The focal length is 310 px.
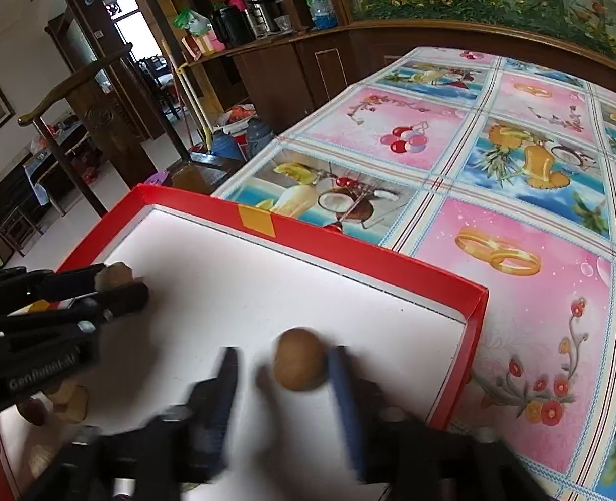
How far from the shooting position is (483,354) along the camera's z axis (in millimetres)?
118

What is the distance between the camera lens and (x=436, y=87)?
31.1cm

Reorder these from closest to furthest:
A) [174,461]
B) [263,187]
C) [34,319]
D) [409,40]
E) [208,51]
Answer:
[174,461] < [34,319] < [263,187] < [409,40] < [208,51]

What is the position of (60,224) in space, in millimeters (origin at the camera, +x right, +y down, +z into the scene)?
(-2562, -345, 2472)

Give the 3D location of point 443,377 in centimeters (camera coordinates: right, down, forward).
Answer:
(5.8, 5.1, 11.3)

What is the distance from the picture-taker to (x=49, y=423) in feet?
0.41

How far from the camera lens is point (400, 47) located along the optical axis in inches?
39.29

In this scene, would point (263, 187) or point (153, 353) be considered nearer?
point (153, 353)

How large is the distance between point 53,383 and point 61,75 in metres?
5.24

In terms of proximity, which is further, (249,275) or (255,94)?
(255,94)

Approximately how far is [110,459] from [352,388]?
0.243 ft

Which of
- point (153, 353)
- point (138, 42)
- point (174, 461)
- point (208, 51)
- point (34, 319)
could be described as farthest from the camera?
point (138, 42)

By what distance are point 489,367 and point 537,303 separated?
1.79 inches

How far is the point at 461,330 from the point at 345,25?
135.6 centimetres

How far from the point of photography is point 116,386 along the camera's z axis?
0.449 ft

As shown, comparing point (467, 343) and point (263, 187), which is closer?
point (467, 343)

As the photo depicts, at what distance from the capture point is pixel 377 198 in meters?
0.20

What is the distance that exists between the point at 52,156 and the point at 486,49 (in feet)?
12.15

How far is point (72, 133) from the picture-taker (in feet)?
8.32

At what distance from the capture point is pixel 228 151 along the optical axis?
1537 millimetres

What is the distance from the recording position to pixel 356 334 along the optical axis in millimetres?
135

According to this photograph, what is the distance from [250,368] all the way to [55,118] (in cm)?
512.0

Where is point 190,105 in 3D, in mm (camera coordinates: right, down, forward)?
(-749, -976, 1795)
